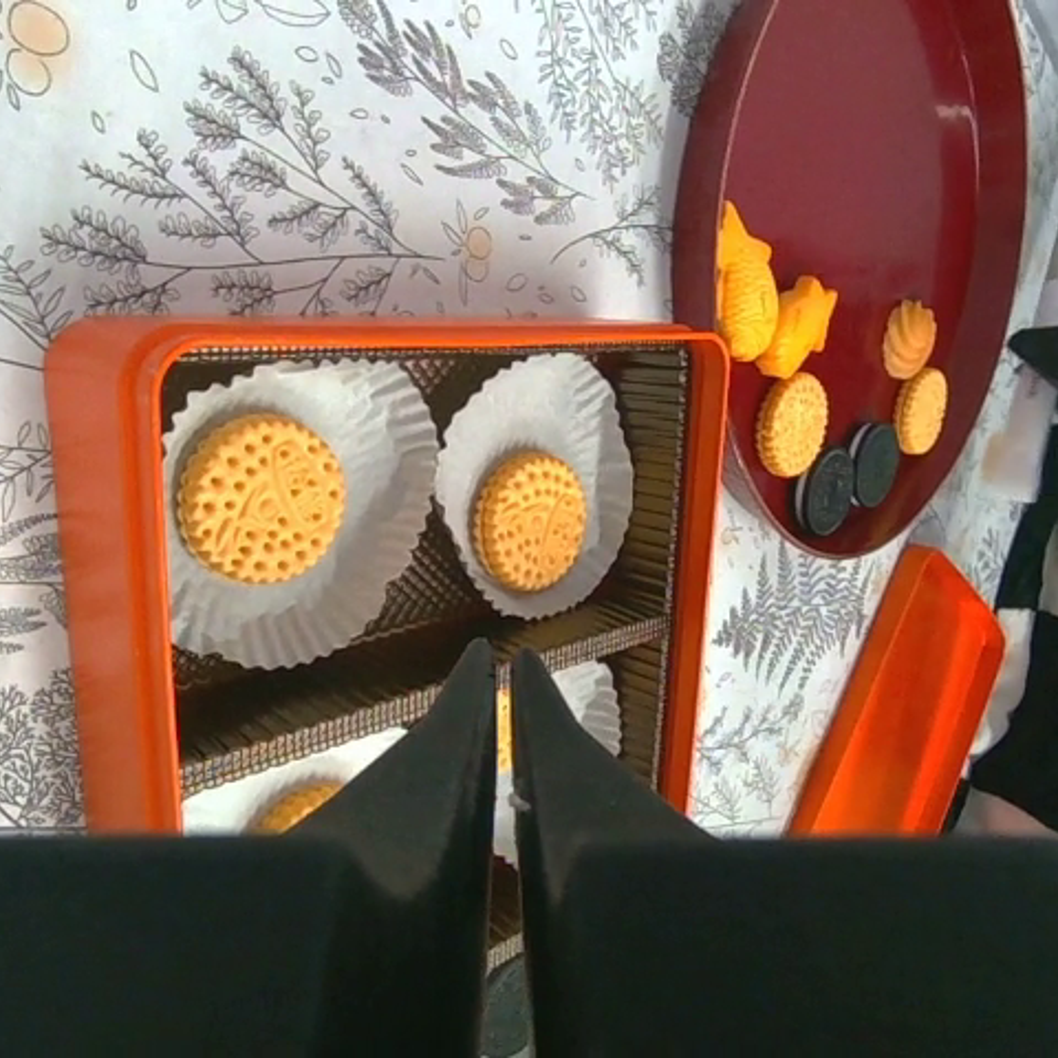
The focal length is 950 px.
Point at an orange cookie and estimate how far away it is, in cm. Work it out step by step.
Location: (258, 483)
Opposite edges: (258, 415), (258, 583)
Apparent size = 583 − 415 = 168 px
True size ≈ 4.6 cm
Distance from the camera = focal length × true size / apparent size = 950 × 4.6 / 168 = 26.0 cm
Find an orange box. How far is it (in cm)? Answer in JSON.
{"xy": [252, 717], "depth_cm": 25.3}
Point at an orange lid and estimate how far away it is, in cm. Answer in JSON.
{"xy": [902, 732], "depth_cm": 61.2}
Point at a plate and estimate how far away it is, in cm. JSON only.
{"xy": [862, 120], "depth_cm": 45.0}
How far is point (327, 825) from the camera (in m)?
0.080
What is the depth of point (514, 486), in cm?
32.2
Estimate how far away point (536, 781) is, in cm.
9.0
